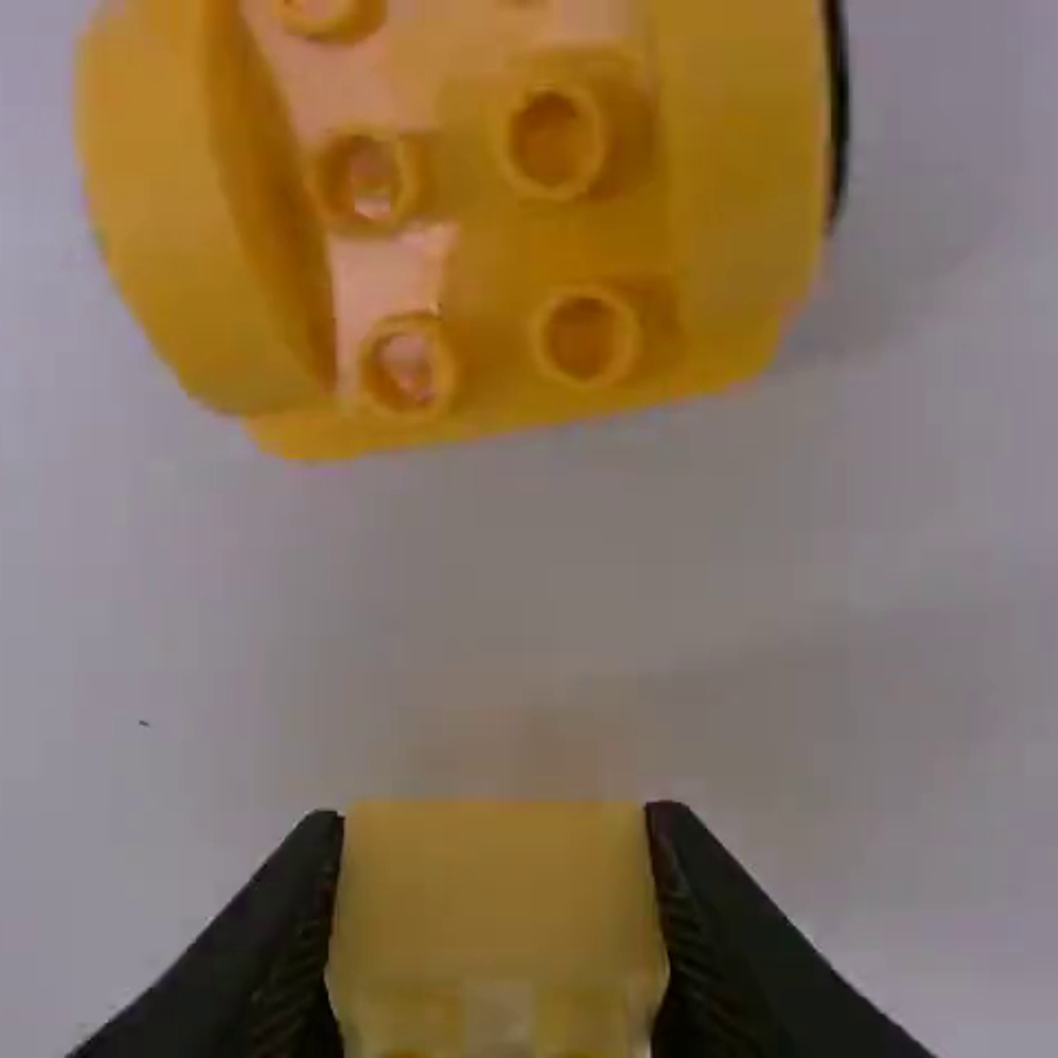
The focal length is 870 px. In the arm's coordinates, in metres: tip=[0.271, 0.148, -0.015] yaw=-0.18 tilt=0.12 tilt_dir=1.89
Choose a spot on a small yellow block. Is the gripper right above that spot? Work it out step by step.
Small yellow block: at (497, 915)
Spot straight below the gripper: (505, 856)
Offset right in the image ≈ 0.000 m
Offset up in the image ≈ 0.004 m
Image right, in the arm's axes = (cos(yaw), sin(yaw)) = (cos(-0.18), sin(-0.18)) = (0.984, -0.179)
Image up, in the arm's axes = (-sin(yaw), cos(yaw)) = (0.179, 0.984)
Move = offset right · image right + offset up · image up = 0.000 · (0.984, -0.179) + 0.004 · (0.179, 0.984) = (0.001, 0.004) m
New position = tip + move = (0.271, 0.148) + (0.001, 0.004) = (0.272, 0.152) m
Length of the move = √(0.001² + 0.004²) = 0.004 m
Lined up (within 0.02 m)? 0.004 < 0.02, so yes
